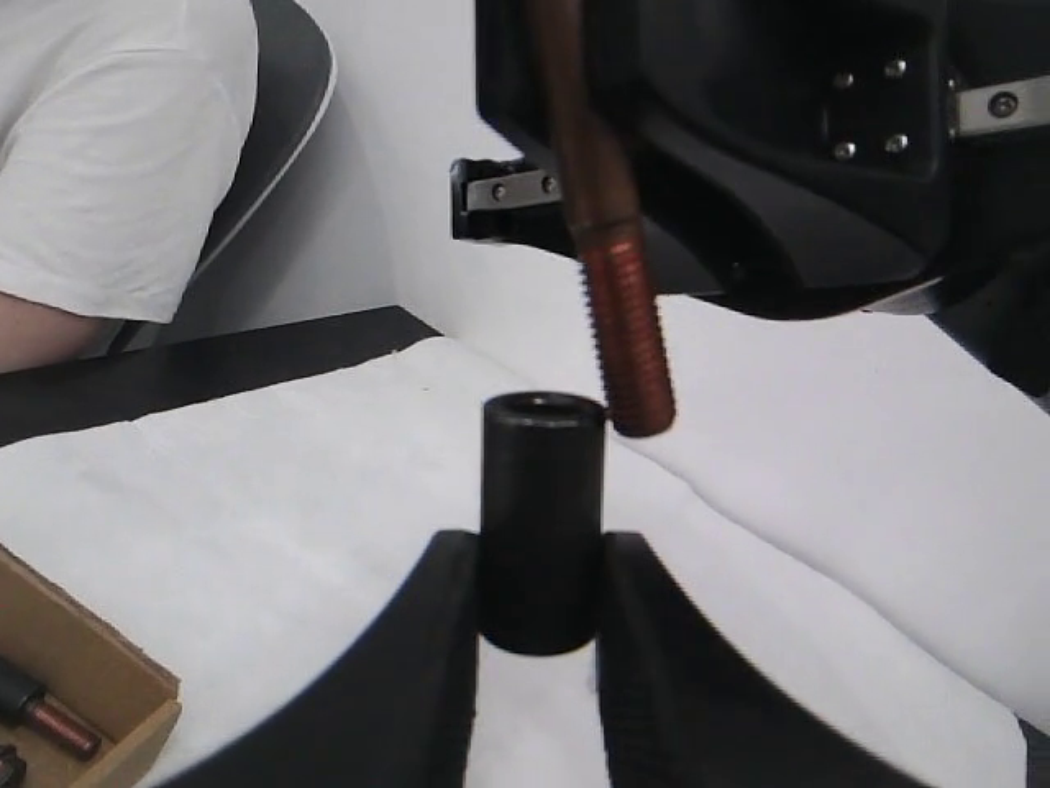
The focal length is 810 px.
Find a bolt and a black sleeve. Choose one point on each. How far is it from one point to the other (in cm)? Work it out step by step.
Bolt: at (624, 335), depth ≈ 10.3 cm
Black sleeve: at (540, 483), depth ≈ 10.6 cm
Difference across the image ≈ 2.2 cm
Depth difference = 10.6 - 10.3 = 0.3 cm
Straight-line distance = √(difference across the image² + depth difference²) = √(2.2² + 0.3²) = 2.2 cm
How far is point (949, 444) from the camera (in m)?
0.639
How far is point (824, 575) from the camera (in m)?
0.707
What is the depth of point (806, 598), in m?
0.662
